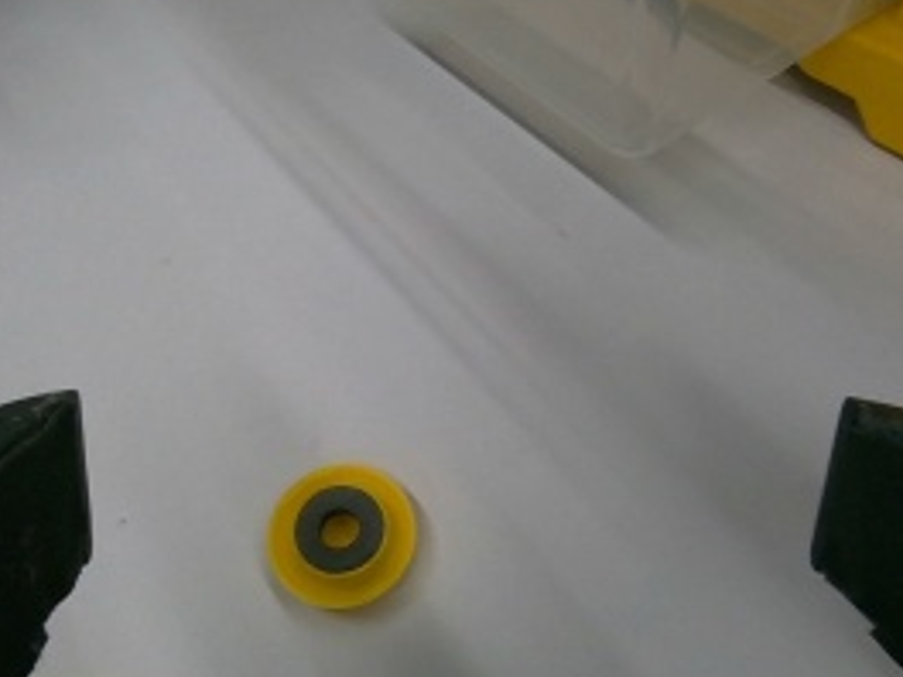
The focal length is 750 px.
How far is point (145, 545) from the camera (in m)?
0.16
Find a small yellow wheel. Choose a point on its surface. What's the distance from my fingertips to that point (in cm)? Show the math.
Where the fingertips would meet: pixel (433, 402), depth: about 11.2 cm
Small yellow wheel: pixel (343, 521), depth: about 15.1 cm
Ahead = object depth - fingertip depth = 15.1 - 11.2 = 3.9 cm
Right of the fingertips: about -1.5 cm
Down from the fingertips: about 2.6 cm
Straight-line distance = sqrt(ahead^2 + right^2 + down^2) = sqrt(3.9^2 + (-1.5)^2 + 2.6^2) = 4.9 cm
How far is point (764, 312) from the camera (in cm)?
17.0
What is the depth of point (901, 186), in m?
0.18
